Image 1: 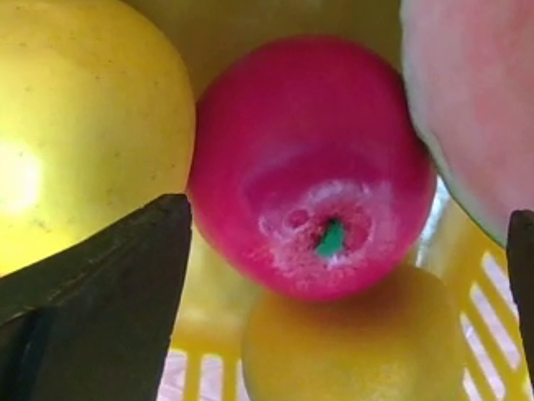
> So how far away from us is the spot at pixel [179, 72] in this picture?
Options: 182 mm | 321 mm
182 mm
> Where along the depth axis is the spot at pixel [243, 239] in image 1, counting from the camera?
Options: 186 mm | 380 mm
186 mm
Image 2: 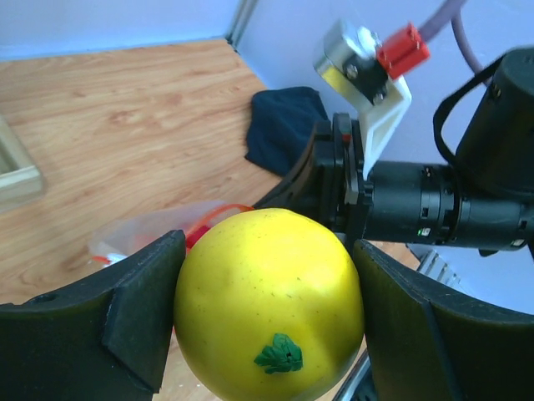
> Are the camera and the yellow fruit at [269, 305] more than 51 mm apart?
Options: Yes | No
Yes
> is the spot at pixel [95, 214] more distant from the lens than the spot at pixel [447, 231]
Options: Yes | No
Yes
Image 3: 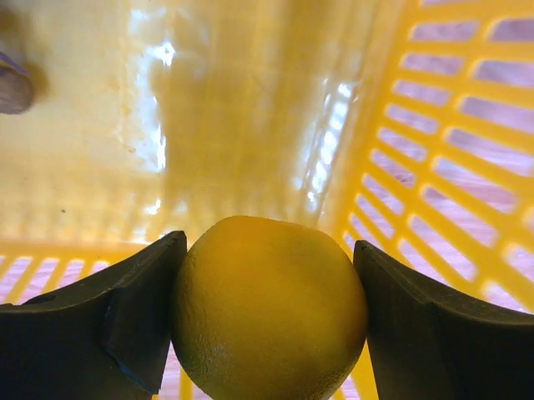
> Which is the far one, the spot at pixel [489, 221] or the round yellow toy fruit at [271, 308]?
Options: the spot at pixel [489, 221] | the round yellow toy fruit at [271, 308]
the spot at pixel [489, 221]
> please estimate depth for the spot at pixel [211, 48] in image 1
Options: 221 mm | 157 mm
221 mm
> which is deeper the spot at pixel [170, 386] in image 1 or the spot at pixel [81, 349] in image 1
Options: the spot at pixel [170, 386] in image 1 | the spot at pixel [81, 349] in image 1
the spot at pixel [170, 386] in image 1
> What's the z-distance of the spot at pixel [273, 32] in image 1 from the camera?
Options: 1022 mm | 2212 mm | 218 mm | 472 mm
218 mm
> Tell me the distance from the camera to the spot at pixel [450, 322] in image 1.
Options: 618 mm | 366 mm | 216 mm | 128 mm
216 mm
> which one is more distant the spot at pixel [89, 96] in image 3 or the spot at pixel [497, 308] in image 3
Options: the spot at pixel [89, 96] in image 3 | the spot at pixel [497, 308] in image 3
the spot at pixel [89, 96] in image 3
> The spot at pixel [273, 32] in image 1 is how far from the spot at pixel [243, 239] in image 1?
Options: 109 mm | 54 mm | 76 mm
76 mm
